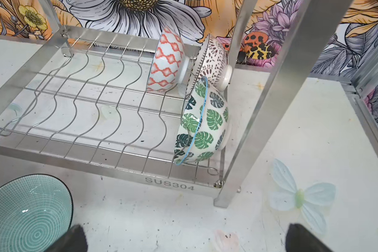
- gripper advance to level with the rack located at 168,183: 15 cm
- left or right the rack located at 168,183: Left
